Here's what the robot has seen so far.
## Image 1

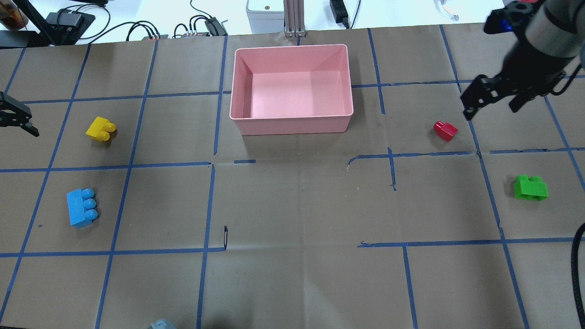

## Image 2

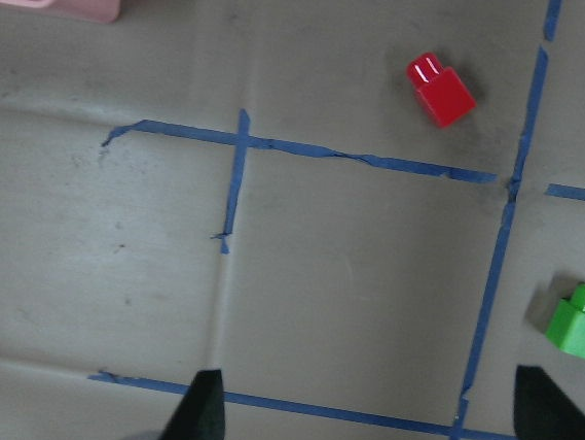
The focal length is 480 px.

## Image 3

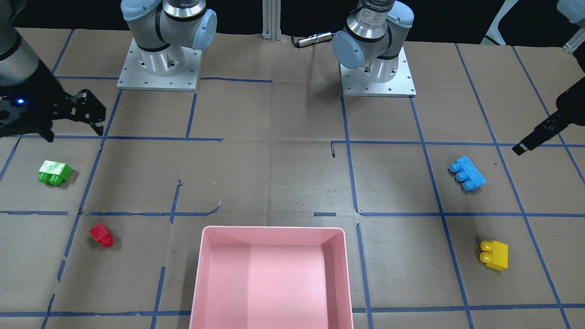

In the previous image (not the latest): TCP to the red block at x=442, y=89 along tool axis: 0.227 metres
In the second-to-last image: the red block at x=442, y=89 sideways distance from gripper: right: 0.074 metres
